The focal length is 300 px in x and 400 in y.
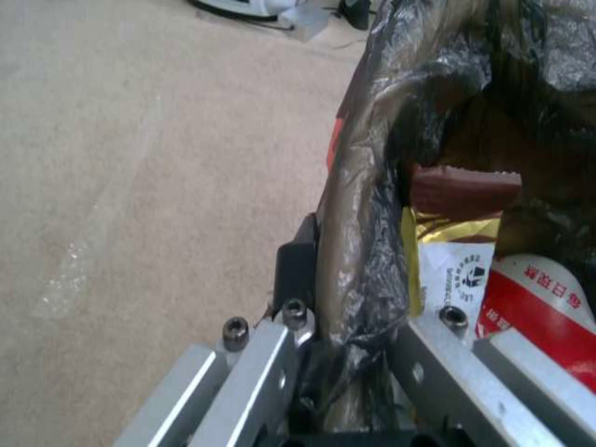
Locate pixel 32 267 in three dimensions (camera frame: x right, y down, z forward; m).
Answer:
(-0.380, 0.043, 0.431)

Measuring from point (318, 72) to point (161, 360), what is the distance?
0.805 m

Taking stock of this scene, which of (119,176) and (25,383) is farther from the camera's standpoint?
(119,176)

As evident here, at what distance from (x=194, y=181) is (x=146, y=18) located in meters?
0.604

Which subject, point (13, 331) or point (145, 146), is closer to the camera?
point (13, 331)

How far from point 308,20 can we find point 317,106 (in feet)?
1.513

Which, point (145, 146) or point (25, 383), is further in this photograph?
point (145, 146)

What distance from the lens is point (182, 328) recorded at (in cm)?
42.4

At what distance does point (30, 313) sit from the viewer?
39.7cm

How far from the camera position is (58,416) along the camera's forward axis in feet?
1.128

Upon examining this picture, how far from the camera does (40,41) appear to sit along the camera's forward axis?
0.740m

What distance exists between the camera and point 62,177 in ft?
1.738

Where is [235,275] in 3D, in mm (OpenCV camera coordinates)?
(-99, 58, 490)

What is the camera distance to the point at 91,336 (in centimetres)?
39.6

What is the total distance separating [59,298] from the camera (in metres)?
0.415

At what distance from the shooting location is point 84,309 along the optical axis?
41.4 cm
